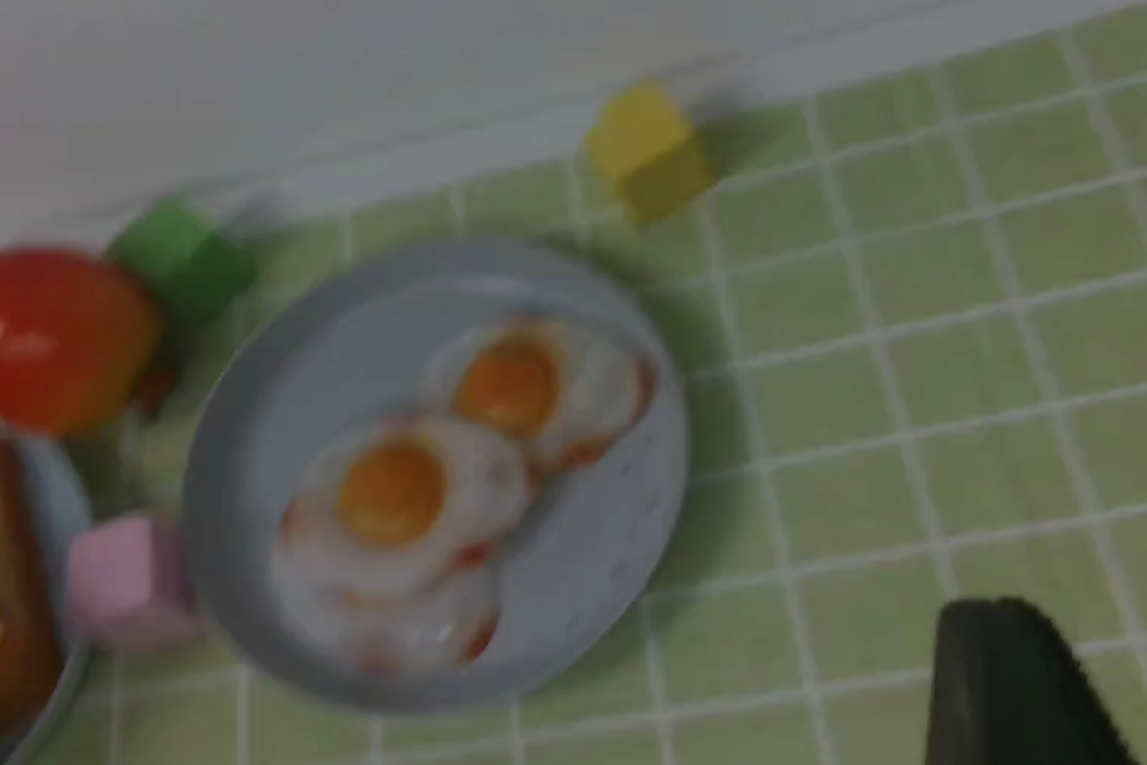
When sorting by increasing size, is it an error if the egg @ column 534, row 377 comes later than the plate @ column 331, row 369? yes
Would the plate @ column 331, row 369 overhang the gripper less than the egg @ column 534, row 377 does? no
